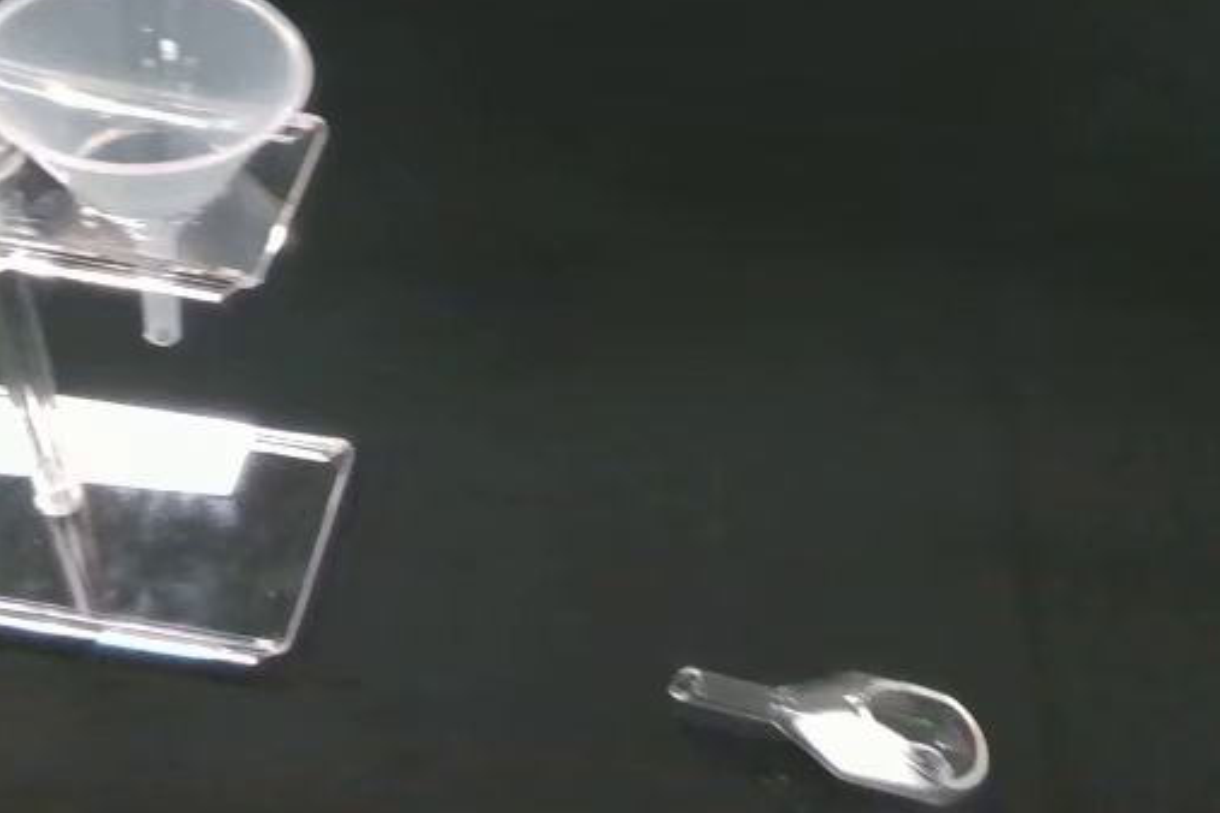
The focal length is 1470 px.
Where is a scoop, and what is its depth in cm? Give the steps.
Pixel: (860, 734)
Edges: (675, 676), (988, 763)
Size in pixels = sqrt((988 - 675)^2 + (763 - 676)^2) = 325 px
Real size: about 10.8 cm
Depth = focal length * real size / size in pixels = 1470 * 10.8 / 325 = 48.8 cm
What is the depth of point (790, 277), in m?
0.68
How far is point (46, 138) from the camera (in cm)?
41.9
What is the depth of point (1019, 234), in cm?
71.4
